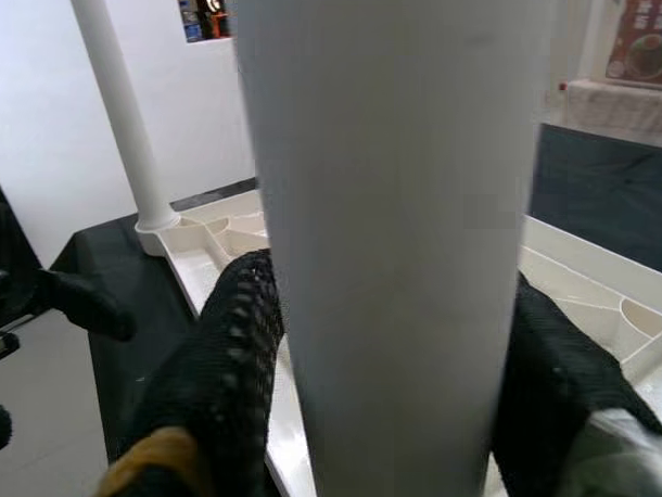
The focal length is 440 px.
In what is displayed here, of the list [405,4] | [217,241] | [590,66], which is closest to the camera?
[405,4]

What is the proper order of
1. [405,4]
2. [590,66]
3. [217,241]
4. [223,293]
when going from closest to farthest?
[405,4]
[223,293]
[217,241]
[590,66]

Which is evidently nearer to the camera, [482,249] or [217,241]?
[482,249]

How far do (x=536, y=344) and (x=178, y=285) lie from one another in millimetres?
409

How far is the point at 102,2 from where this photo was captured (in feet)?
1.364

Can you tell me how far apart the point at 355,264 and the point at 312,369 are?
19 mm

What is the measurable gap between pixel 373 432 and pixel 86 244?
54.4cm

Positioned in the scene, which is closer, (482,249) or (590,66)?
(482,249)

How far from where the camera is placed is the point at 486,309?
0.185 feet

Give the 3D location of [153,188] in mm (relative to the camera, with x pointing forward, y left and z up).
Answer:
(482, 196, 66)

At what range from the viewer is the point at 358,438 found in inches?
2.59

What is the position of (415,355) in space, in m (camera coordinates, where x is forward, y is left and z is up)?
(0.057, -0.011, -0.014)

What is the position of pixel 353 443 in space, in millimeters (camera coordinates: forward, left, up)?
(67, -3, -29)

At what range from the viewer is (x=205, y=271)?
447 millimetres

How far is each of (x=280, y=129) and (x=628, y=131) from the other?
102.7 centimetres

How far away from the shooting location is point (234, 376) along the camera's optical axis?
60 millimetres

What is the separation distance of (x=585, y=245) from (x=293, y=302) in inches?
15.46

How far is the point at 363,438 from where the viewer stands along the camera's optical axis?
0.214 feet

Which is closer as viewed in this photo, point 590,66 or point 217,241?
point 217,241

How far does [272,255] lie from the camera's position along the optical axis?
62 mm

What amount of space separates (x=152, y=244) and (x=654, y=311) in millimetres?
460

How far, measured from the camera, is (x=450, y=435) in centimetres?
6.3

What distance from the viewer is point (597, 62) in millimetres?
907
